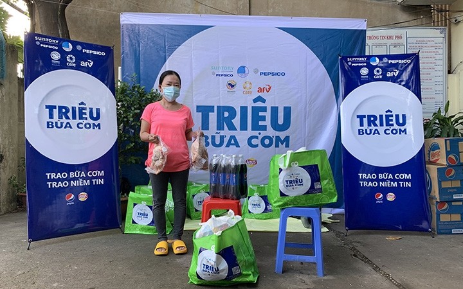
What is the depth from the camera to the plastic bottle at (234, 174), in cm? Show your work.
Edge pixels: (234, 154), (234, 199)
Actual span across the line of sight ≈ 40.0 cm
Apparent span = 199 - 154 = 45 px
Focal length ≈ 350 px
Depth = focal length × actual span / apparent span = 350 × 40.0 / 45 = 311.1 cm
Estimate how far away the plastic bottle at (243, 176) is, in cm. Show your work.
Edge pixels: (242, 154), (243, 198)
Actual span across the line of sight ≈ 39.1 cm
Apparent span = √((243 - 242)² + (198 - 154)²) = 44 px
Depth = focal length × actual span / apparent span = 350 × 39.1 / 44 = 311.0 cm
